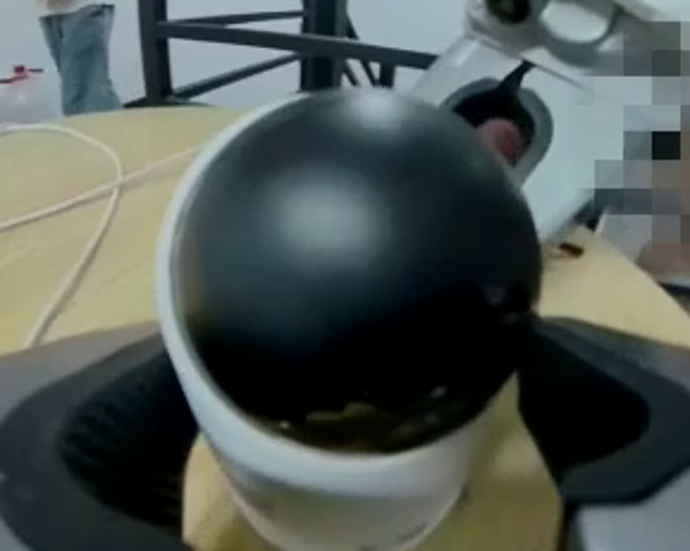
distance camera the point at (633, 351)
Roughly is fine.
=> It's about 9 cm away.
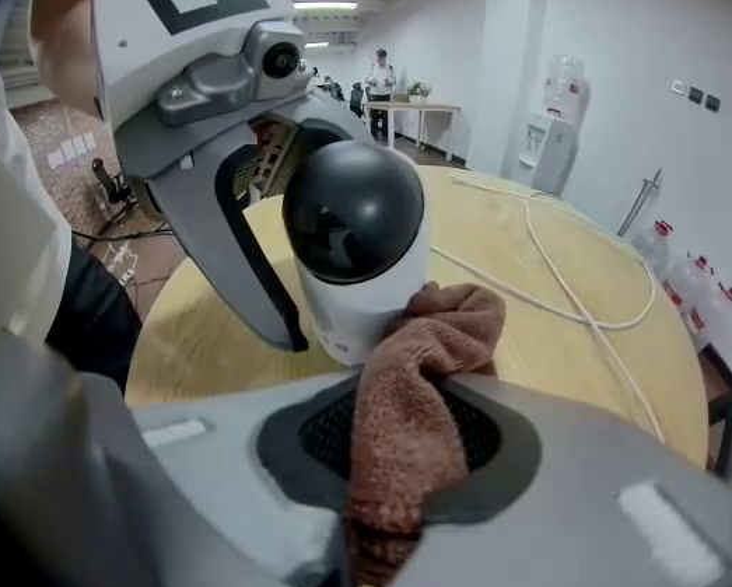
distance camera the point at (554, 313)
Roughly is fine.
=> It's about 13 cm away.
